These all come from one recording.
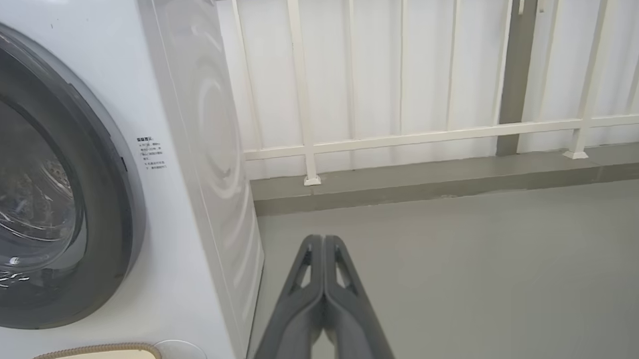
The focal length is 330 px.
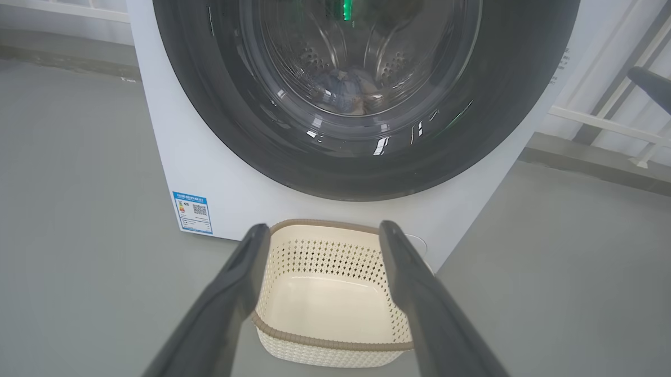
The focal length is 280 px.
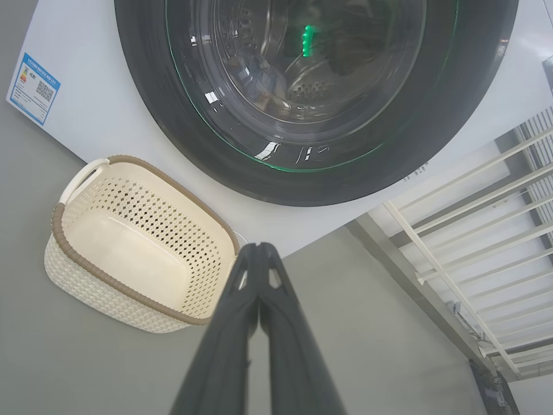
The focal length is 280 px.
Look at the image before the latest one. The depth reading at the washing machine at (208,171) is 0.448 metres.
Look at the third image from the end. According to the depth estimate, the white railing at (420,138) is 1.245 metres from the camera.
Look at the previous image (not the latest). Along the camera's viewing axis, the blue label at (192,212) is 0.513 metres out.
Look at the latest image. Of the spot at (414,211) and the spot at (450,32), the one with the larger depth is the spot at (414,211).
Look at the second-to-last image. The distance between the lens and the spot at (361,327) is 0.491 metres.
